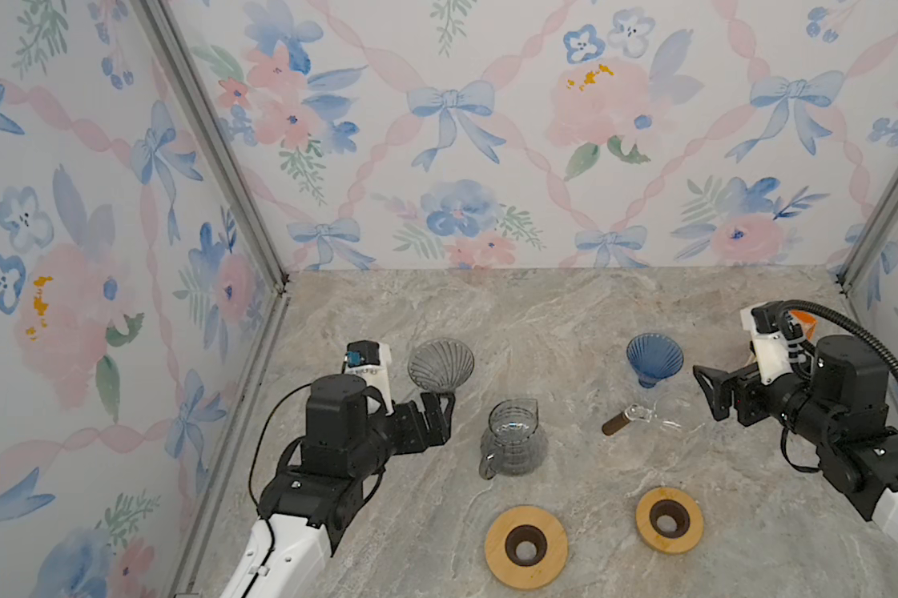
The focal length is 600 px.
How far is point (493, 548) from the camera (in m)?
0.854
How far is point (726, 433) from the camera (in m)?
1.003
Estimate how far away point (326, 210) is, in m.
1.143
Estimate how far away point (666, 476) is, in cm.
95.6
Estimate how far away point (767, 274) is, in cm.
124.6
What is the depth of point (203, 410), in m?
0.992
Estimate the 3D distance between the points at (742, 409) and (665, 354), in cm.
33.8
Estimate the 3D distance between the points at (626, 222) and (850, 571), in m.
0.700
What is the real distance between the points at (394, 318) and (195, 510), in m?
0.464
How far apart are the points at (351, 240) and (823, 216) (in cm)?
92.7
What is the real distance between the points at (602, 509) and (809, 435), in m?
0.369
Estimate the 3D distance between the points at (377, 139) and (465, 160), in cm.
15.3
